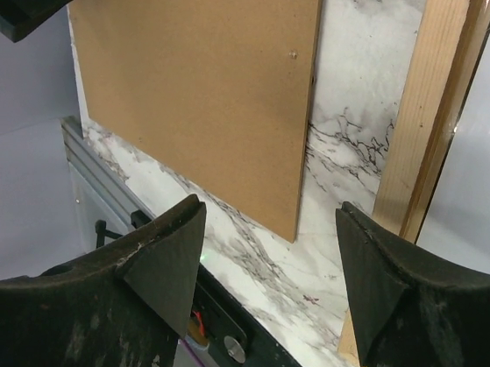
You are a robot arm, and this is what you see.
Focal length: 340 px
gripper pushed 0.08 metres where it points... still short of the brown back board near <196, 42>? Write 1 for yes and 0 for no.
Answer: 1
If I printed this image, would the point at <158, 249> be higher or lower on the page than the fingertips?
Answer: lower
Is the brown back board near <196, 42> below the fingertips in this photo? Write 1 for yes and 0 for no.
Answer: 0
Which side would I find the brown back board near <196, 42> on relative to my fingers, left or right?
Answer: left
